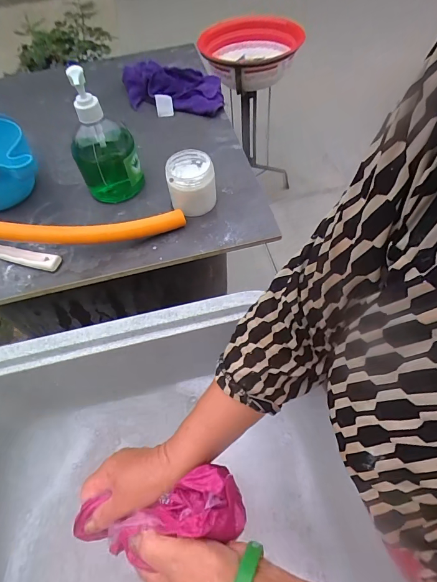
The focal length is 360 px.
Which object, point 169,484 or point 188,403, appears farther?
point 188,403

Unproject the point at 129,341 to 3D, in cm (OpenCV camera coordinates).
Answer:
(-11.5, 6.5, 46.1)

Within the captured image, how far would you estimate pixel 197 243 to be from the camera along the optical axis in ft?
1.56

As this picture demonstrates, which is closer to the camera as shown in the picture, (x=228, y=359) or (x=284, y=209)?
(x=228, y=359)

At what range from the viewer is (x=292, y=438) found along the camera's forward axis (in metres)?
0.52

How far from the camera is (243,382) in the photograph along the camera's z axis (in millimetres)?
343

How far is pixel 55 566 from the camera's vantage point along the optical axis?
1.545 ft

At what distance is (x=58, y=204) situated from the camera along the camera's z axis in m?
0.55

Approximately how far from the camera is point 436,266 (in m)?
0.18

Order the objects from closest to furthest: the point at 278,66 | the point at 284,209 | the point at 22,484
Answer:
the point at 22,484
the point at 278,66
the point at 284,209

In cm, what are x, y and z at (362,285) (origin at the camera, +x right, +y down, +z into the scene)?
(10.0, -0.4, 24.8)

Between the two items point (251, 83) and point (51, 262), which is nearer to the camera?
point (51, 262)

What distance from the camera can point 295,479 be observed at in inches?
19.72

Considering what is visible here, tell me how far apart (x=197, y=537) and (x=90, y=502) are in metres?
0.14

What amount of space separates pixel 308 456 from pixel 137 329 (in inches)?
11.89

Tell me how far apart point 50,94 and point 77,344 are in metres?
0.60

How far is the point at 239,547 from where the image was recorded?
30.3cm

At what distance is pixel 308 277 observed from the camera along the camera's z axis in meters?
0.30

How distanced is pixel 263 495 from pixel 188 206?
416 mm

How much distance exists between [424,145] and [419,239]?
0.05 meters

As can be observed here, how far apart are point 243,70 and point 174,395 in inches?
48.65

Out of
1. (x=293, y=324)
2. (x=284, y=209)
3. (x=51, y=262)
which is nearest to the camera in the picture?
(x=293, y=324)

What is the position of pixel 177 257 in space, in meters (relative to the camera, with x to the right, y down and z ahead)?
(-0.054, -0.043, 0.465)
